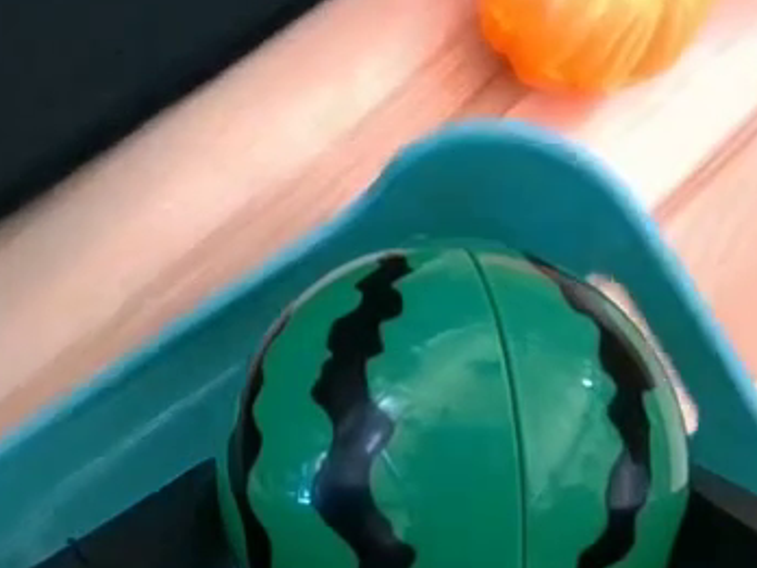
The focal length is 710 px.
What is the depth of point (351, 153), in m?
0.154
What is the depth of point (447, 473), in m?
0.068
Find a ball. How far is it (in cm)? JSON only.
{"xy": [451, 468], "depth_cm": 6.8}
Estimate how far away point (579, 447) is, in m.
0.069
